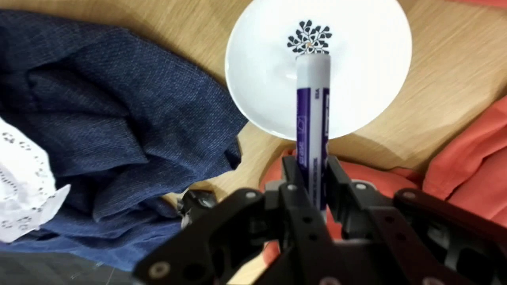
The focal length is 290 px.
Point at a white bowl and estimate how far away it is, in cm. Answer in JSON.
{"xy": [359, 28], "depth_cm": 25.4}
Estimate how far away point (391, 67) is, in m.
0.246
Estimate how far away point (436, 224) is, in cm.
10.7
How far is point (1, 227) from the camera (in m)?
0.326
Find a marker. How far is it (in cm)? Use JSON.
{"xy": [312, 63], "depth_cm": 14.5}
